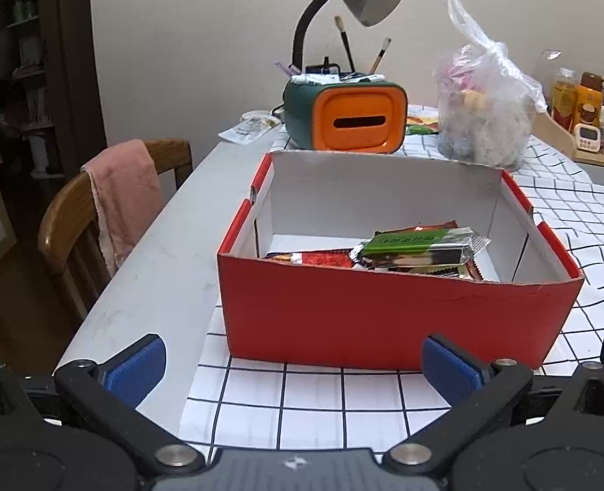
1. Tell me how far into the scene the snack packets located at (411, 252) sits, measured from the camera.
34.7 cm.
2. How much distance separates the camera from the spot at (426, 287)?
25.6 cm.
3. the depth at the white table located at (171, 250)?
46.7 cm.
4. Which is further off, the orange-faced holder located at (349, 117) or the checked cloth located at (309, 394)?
The orange-faced holder.
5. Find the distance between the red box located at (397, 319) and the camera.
27.9 cm.
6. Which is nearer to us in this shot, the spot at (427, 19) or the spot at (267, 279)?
The spot at (267, 279).
